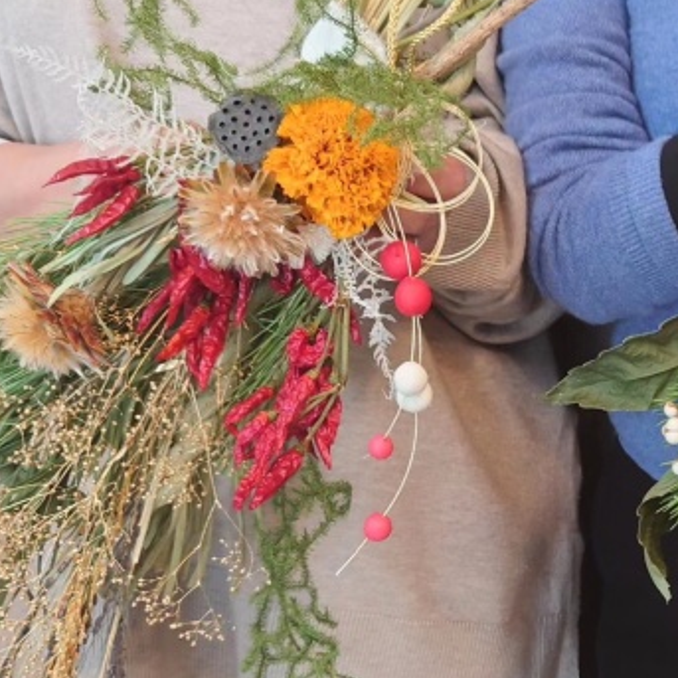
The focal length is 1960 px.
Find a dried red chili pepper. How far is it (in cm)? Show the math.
Pixel: (89, 169)
Edge pixels: (48, 180), (129, 161)
Size in pixels = sqrt((129 - 48)**2 + (180 - 161)**2) = 83 px
Real size ~ 5.1 cm
Distance from the camera = focal length * real size / size in pixels = 1960 * 5.1 / 83 = 120.4 cm
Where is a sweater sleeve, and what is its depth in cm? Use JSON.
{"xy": [586, 117], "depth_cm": 134.8}
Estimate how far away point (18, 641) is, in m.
1.260
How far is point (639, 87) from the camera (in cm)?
138.9
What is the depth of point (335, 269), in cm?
122.4
